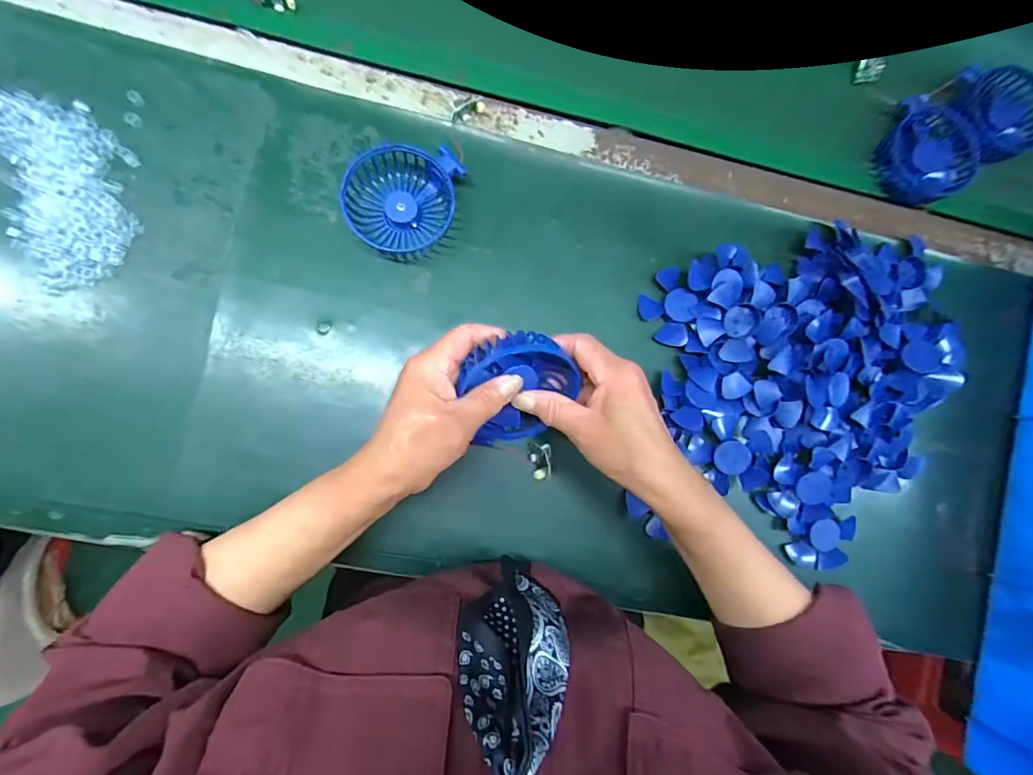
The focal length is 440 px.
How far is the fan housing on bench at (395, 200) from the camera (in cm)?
38.1
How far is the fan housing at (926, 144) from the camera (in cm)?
44.9
